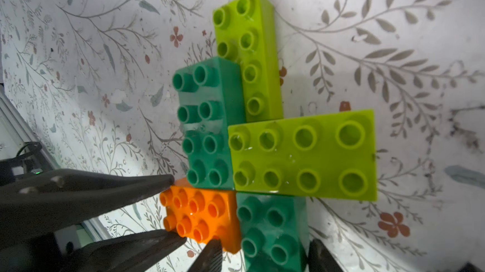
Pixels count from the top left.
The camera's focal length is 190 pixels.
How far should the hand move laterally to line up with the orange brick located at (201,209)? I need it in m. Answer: left: 0.037 m
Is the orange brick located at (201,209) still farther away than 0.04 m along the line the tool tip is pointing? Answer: no
